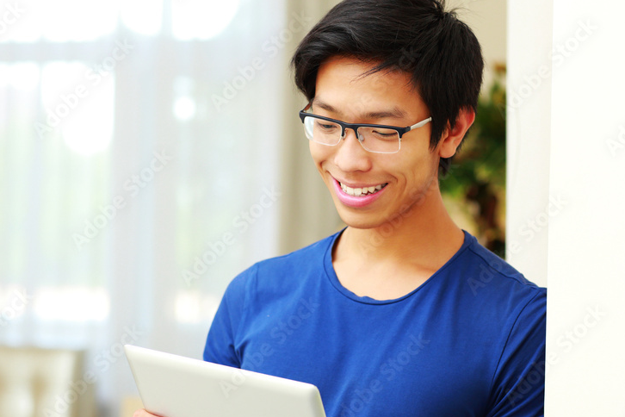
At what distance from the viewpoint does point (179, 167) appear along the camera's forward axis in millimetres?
3159

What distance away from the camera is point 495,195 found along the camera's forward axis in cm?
291

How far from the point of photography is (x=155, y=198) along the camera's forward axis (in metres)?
3.16

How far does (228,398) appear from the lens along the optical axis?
2.85 feet

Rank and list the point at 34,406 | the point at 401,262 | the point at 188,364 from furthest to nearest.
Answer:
1. the point at 34,406
2. the point at 401,262
3. the point at 188,364

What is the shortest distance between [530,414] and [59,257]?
271 cm

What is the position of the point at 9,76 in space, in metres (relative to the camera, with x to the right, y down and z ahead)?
(-1.37, -0.60, 3.24)

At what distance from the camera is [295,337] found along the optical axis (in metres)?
1.10

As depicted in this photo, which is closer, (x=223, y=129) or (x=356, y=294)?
(x=356, y=294)

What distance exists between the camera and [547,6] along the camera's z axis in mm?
1382

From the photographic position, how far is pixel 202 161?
10.3 feet

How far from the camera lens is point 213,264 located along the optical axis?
3.13m

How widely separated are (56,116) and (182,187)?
655mm

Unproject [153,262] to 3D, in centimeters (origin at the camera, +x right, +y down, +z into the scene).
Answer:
(-71, 24, 316)

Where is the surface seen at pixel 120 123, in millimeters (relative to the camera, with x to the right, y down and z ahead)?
(-852, -375, 3162)

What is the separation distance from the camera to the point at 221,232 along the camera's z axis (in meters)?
3.15

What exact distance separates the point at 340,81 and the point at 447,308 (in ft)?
1.17

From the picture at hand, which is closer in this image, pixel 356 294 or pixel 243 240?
pixel 356 294

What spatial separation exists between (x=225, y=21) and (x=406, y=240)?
228 cm

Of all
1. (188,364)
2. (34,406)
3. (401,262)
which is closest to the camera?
(188,364)

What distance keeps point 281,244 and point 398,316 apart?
2057 millimetres

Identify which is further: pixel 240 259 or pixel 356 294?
pixel 240 259

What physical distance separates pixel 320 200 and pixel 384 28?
213 centimetres
